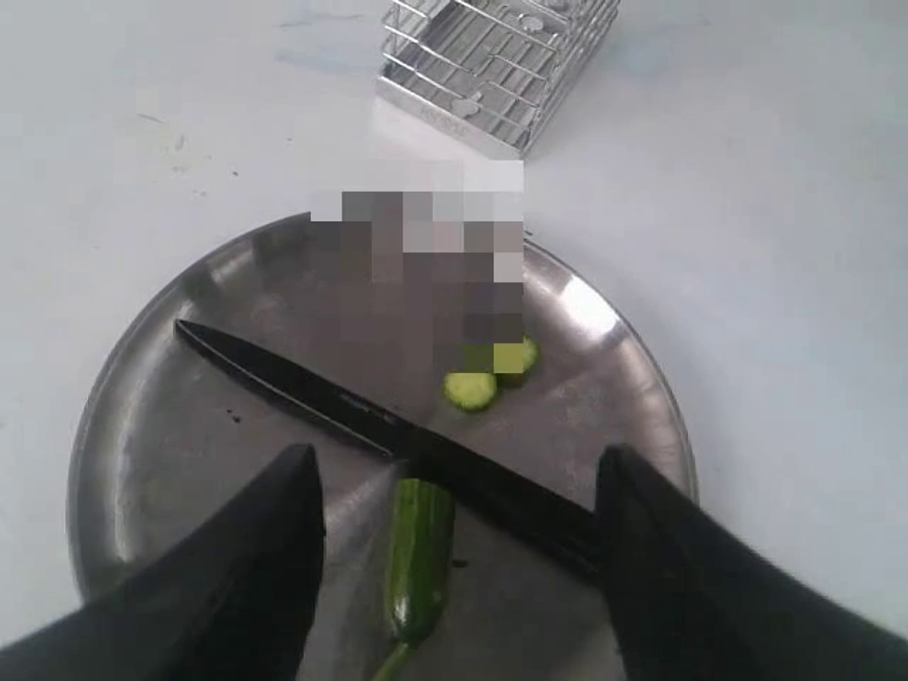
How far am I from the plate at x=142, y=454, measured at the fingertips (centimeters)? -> 22
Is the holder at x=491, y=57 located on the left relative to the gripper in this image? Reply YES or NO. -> NO
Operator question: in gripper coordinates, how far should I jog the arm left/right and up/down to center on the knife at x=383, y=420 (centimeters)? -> 3 left, then 9 down
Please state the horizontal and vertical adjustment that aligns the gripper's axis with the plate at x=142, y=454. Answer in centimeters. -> 13 left, then 9 down
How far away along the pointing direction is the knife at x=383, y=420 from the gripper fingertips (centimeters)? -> 18
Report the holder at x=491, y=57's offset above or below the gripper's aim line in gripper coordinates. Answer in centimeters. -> 6 up
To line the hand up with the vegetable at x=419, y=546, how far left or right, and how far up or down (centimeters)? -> 1 left, then 11 down
